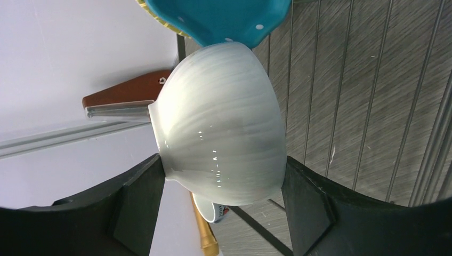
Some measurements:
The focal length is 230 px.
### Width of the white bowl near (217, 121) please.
Around 7.0 centimeters, I'd say.

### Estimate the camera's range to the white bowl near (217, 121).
11.6 centimeters from the camera.

